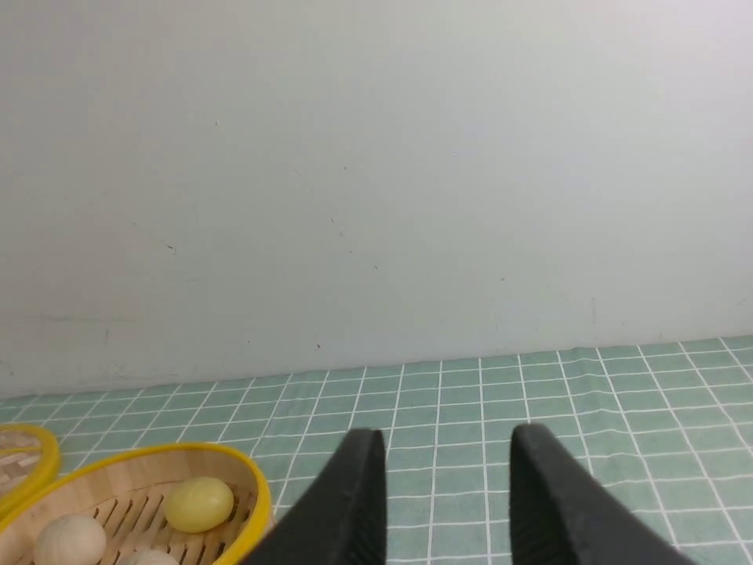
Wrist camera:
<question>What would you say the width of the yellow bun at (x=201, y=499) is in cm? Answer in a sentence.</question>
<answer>The width across the yellow bun at (x=201, y=499) works out to 5.5 centimetres.</answer>
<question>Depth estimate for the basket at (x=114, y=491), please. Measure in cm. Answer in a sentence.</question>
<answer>The picture puts the basket at (x=114, y=491) at a depth of 63.6 centimetres.</answer>
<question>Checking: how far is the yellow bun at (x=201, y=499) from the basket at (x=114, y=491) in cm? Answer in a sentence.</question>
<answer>A straight line from the yellow bun at (x=201, y=499) to the basket at (x=114, y=491) would be 11.6 centimetres long.</answer>
